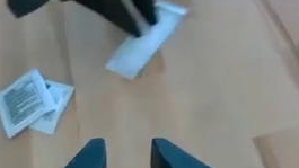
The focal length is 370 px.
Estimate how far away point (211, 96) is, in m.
0.299
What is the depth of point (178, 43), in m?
0.334
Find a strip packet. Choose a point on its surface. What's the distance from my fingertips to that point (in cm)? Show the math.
Where the fingertips would meet: pixel (136, 157), depth ≈ 10.9 cm
Strip packet: pixel (150, 37), depth ≈ 34.6 cm
Ahead = object depth − fingertip depth = 34.6 − 10.9 = 23.7 cm
Right of the fingertips ≈ 3.6 cm
Down from the fingertips ≈ -7.2 cm
Distance = √(ahead² + right² + down²) = √(23.7² + 3.6² + (-7.2)²) = 25.0 cm
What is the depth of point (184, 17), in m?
0.346
